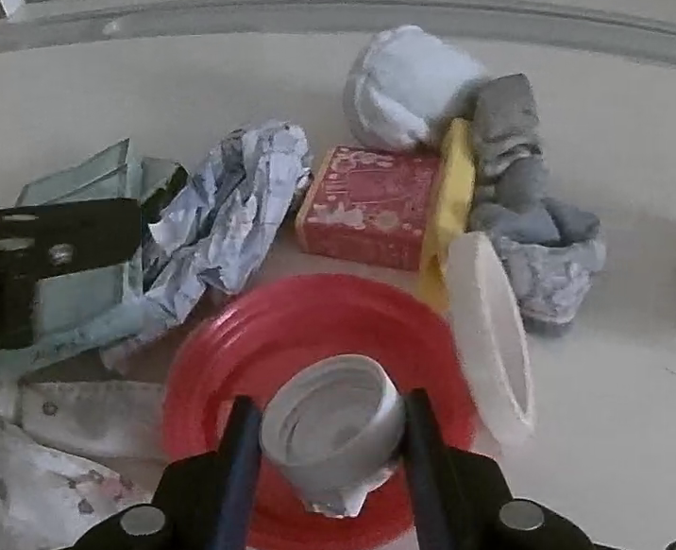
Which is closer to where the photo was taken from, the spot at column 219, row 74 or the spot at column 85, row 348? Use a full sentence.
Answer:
Of the two, the spot at column 219, row 74 and the spot at column 85, row 348, the one nearest the camera is the spot at column 85, row 348.
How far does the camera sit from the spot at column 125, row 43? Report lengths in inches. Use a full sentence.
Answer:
Looking through the camera, the spot at column 125, row 43 is about 13.9 inches away.
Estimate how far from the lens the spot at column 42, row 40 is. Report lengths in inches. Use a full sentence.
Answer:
The range from the camera to the spot at column 42, row 40 is 15.1 inches.
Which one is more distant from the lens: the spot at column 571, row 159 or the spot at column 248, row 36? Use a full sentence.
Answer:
Of the spot at column 571, row 159 and the spot at column 248, row 36, the camera is farther from the spot at column 248, row 36.
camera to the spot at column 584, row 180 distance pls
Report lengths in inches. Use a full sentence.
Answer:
From where the picture was taken, the spot at column 584, row 180 is about 8.6 inches away.
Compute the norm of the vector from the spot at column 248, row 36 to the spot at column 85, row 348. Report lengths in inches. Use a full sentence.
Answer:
The segment joining the spot at column 248, row 36 and the spot at column 85, row 348 has a length of 8.8 inches.
